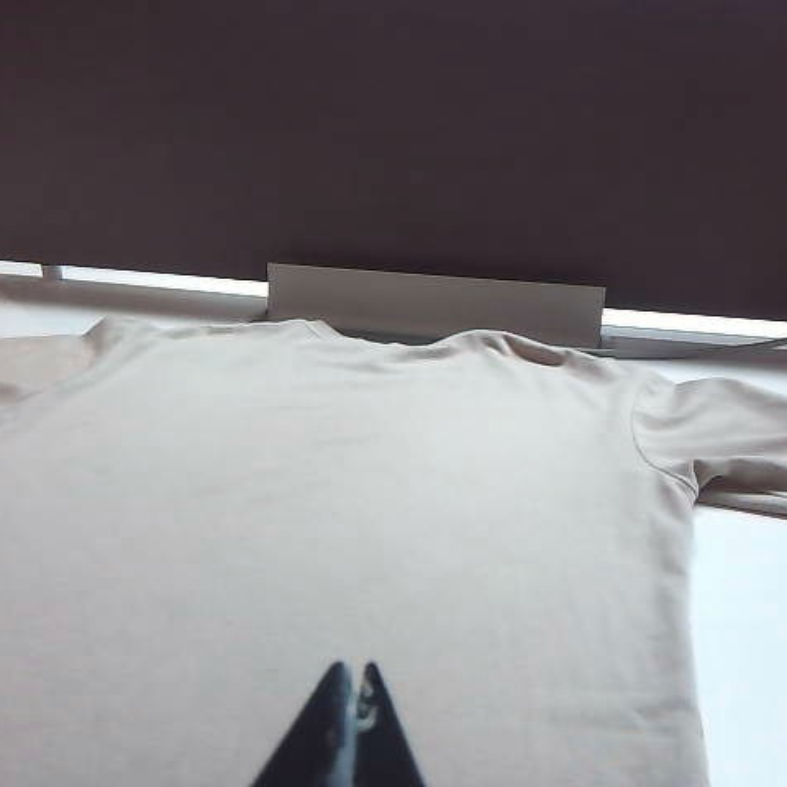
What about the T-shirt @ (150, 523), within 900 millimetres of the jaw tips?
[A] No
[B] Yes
[B]
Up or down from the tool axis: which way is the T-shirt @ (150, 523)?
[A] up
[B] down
[B]
